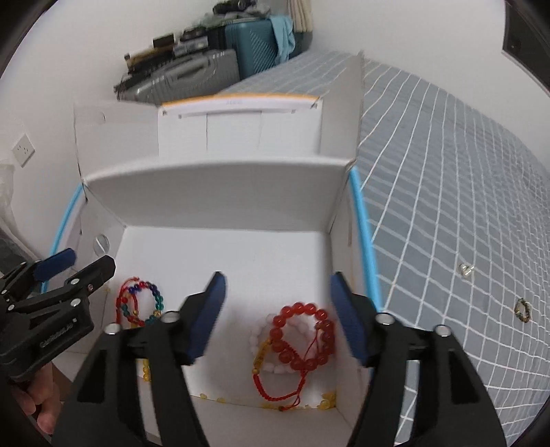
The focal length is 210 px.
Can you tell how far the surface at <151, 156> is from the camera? 360 mm
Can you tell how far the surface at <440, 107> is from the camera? 550 mm
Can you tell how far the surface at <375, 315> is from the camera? 76 mm
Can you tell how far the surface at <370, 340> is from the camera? 64 mm
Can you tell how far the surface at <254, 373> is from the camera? 183 mm
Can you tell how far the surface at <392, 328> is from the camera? 65 mm
